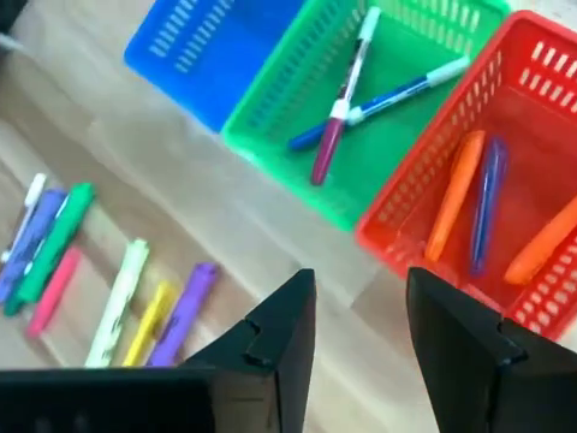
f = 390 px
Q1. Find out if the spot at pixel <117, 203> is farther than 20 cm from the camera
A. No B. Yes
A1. B. Yes

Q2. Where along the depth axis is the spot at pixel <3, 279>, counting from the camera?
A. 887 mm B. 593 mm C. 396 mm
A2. C. 396 mm

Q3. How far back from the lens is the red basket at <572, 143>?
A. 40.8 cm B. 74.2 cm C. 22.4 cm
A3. C. 22.4 cm

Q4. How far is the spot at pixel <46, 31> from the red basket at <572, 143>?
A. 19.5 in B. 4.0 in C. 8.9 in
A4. A. 19.5 in

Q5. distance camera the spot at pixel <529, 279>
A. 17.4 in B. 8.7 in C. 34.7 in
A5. B. 8.7 in

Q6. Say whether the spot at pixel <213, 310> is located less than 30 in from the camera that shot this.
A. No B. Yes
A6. B. Yes

